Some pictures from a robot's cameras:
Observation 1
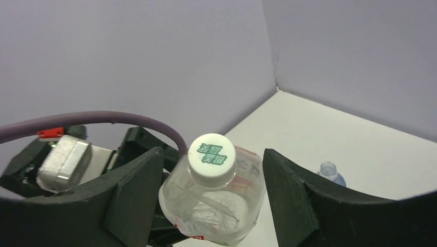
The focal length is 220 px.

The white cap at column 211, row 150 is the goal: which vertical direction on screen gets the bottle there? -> Up.
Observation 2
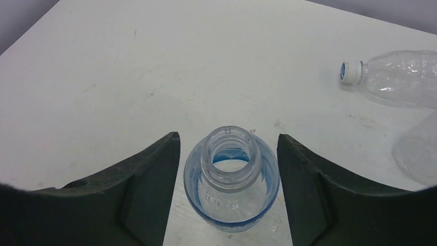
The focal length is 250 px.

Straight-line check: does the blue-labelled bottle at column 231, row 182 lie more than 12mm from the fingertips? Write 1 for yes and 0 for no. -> 1
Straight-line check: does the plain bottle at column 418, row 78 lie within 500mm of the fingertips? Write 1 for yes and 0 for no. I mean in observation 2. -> 1
